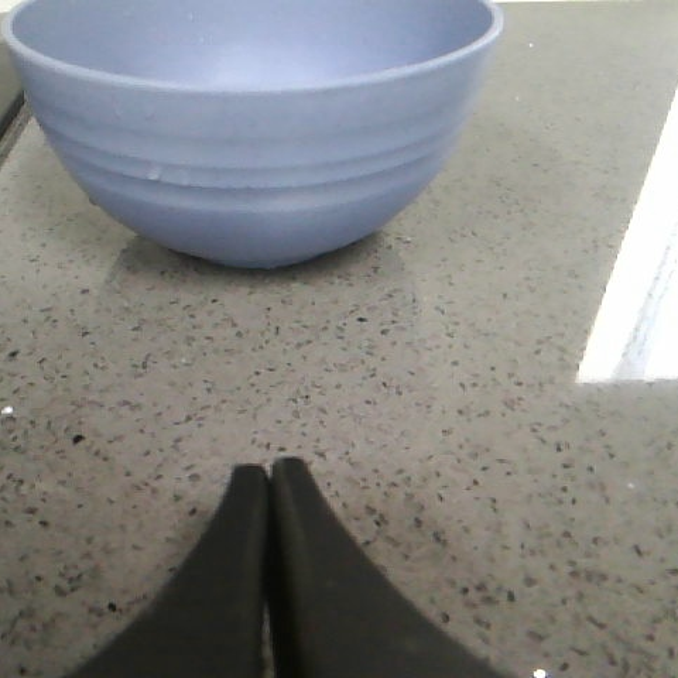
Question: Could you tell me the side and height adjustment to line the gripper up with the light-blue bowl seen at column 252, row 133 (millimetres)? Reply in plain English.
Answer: Depth aside, aligning with the light-blue bowl seen at column 252, row 133 needs a move of 5mm left and 55mm up.

